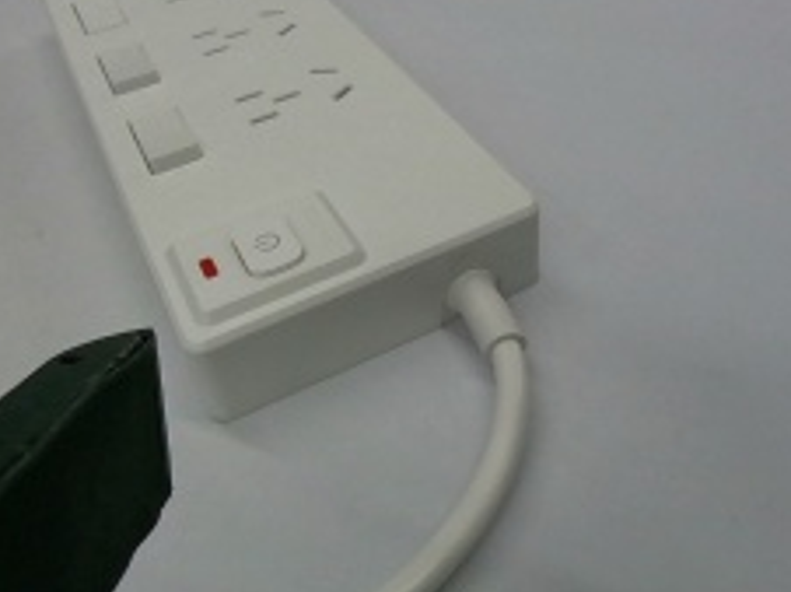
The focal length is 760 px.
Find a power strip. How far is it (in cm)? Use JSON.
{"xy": [320, 197], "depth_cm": 17.9}
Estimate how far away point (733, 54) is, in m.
0.258
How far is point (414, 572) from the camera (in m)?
0.136
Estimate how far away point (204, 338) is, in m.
0.155
